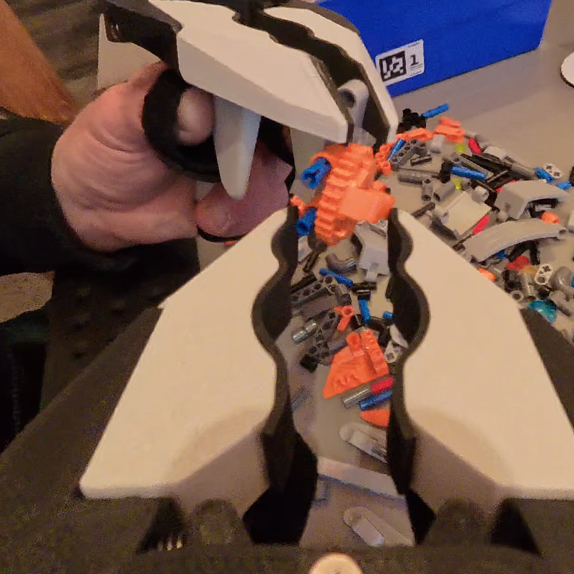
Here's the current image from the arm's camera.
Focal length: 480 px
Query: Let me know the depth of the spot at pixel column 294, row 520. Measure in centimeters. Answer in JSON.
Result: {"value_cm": 24}
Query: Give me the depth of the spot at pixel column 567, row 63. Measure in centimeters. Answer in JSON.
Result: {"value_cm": 36}
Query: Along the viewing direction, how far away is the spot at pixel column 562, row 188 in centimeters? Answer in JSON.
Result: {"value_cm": 29}
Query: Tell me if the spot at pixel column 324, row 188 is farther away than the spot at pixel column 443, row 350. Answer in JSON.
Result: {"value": true}
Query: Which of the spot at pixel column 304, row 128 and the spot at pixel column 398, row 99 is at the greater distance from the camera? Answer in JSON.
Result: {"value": "spot at pixel column 398, row 99"}
